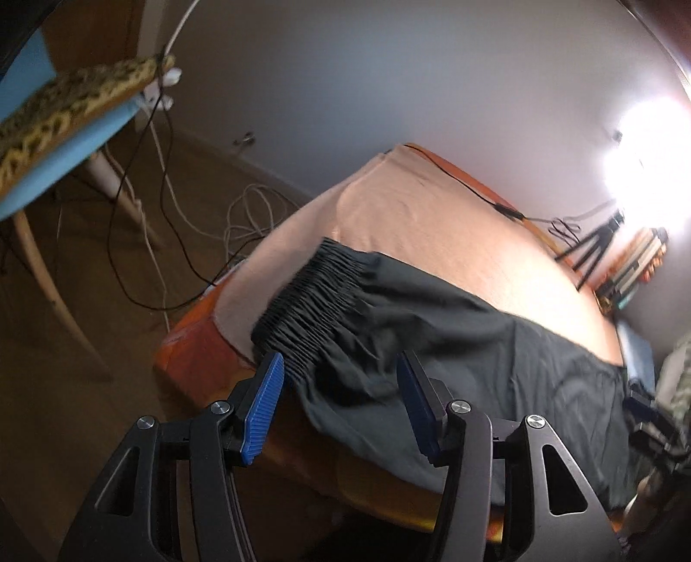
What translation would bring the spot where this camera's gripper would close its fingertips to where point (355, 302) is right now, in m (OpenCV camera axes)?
(0.010, -0.025, 0.041)

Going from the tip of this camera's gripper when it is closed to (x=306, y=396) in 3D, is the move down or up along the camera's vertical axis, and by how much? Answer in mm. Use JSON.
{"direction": "down", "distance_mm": 23}

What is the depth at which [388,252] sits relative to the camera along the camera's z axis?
9.32 inches

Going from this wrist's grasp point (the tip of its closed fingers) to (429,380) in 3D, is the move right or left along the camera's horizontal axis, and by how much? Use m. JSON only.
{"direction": "right", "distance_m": 0.032}

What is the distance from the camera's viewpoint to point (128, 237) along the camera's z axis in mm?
509

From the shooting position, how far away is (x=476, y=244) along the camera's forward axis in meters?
0.30

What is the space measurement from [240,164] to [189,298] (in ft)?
1.64

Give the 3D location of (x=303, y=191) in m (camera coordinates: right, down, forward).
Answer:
(-0.110, -0.283, 0.741)

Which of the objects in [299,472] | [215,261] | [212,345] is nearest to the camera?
[299,472]

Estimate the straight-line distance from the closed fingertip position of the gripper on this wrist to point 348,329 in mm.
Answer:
32

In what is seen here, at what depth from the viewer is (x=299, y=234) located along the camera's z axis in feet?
0.71

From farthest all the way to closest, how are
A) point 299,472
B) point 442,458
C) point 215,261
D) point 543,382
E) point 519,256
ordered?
point 215,261, point 519,256, point 543,382, point 299,472, point 442,458

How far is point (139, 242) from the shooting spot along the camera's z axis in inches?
20.06

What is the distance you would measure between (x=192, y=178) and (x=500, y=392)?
34.77 inches

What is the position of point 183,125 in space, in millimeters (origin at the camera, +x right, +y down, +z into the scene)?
(-602, -617, 737)

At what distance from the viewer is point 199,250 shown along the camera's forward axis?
1.830 feet

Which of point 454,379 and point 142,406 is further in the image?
point 142,406

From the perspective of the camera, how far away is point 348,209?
0.26m

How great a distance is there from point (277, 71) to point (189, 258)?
530 mm

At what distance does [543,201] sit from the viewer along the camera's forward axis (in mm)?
445

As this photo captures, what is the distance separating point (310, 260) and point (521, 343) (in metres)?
0.21

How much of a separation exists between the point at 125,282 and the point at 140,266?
0.05 metres

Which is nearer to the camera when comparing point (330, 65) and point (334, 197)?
point (334, 197)

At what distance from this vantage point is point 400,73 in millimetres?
415

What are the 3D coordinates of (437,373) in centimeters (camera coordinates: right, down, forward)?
(6.6, 5.9, 16.6)

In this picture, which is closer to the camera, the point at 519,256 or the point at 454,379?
the point at 454,379

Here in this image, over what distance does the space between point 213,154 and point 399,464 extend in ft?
3.24
